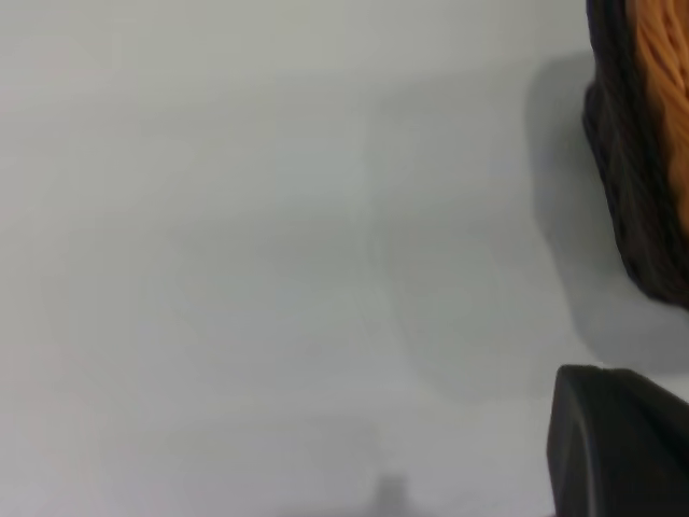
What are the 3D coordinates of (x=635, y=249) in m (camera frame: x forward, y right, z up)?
(0.374, 0.160, 0.009)

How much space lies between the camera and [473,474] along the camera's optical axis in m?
0.377

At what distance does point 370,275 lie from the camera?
0.409m

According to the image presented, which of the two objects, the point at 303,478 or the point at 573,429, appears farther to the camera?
the point at 303,478

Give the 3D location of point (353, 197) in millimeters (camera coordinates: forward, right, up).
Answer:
(423, 1, 44)

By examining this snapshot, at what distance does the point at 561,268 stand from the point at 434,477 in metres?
0.148

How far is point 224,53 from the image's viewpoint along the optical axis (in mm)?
451

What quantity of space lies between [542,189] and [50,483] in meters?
0.341

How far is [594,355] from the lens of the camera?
0.395 meters

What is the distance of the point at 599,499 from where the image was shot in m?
0.083

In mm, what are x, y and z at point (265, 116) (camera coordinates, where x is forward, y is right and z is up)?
(438, -57, 99)

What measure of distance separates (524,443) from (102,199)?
0.298 meters

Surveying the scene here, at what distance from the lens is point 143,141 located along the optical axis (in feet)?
1.420

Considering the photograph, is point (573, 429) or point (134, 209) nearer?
point (573, 429)

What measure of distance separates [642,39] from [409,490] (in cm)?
26.2

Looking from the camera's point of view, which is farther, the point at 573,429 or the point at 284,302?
the point at 284,302

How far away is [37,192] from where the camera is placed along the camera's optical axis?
1.388 ft

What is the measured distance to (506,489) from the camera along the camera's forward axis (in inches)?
14.77

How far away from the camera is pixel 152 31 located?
45.5cm

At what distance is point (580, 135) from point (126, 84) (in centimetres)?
30.2

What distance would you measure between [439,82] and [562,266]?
14.7 cm
